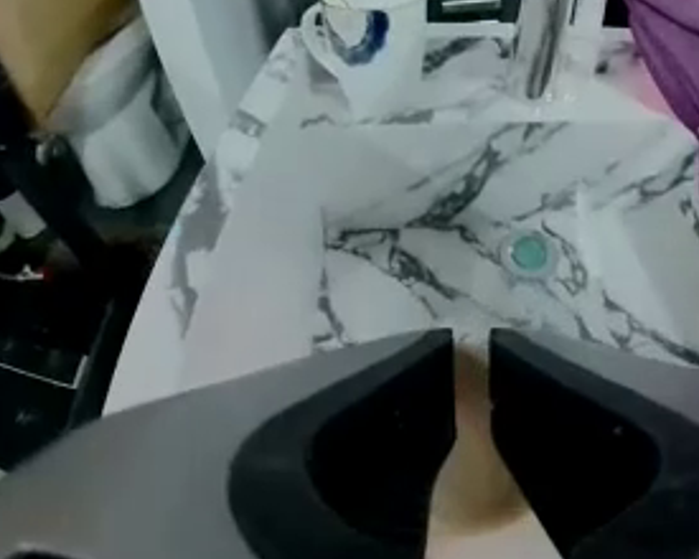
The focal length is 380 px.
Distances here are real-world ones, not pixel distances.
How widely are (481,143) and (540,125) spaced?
5.2cm

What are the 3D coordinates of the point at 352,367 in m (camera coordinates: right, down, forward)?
(0.000, 0.021, 0.099)

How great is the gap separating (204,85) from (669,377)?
0.75m

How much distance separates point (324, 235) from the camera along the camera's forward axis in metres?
0.39

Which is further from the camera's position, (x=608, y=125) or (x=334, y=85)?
(x=334, y=85)

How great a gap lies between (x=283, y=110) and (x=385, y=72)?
0.08 m

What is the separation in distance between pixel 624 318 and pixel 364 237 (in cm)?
25.8

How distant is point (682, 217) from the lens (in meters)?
0.32

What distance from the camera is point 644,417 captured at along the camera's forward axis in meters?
0.06

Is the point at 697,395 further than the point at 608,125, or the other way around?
the point at 608,125

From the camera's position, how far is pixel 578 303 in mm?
313

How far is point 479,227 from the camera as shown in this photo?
377 mm

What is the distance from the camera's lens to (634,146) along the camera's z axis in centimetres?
26.6

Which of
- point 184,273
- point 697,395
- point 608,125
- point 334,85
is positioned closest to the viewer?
point 697,395

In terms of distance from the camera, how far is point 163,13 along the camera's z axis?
52.8 centimetres

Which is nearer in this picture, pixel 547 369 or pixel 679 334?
pixel 547 369

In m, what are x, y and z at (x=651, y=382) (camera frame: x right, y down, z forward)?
(0.062, 0.027, 0.070)

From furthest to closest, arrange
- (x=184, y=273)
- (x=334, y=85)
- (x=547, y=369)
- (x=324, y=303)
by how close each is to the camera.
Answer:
(x=324, y=303), (x=334, y=85), (x=184, y=273), (x=547, y=369)

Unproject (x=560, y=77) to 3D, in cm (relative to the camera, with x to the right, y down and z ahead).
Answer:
(16.9, -16.1, 25.1)

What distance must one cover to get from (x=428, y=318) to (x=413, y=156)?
14.0 centimetres

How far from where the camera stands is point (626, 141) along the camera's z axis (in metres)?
0.26

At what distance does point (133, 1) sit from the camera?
617 millimetres

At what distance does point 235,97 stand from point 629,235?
709 millimetres
